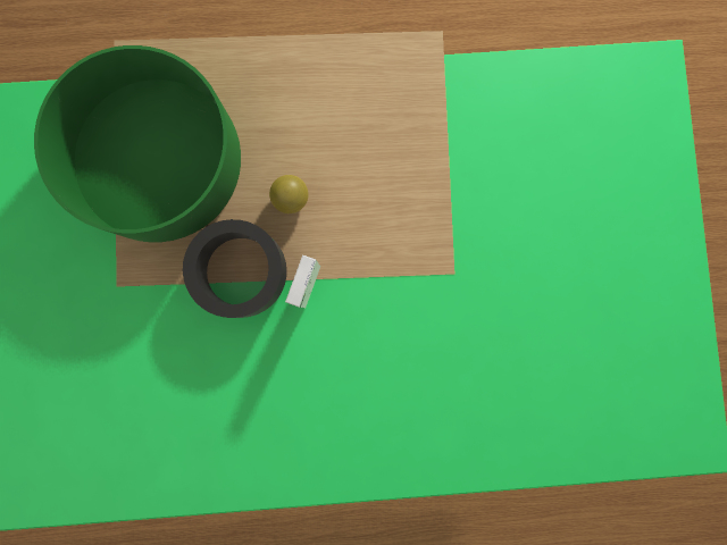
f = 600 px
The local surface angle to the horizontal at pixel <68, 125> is 89 deg.
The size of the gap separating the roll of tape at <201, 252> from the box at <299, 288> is 1.6 cm.
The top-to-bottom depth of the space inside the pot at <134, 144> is 7.8 cm.
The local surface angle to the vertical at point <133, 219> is 90 deg.
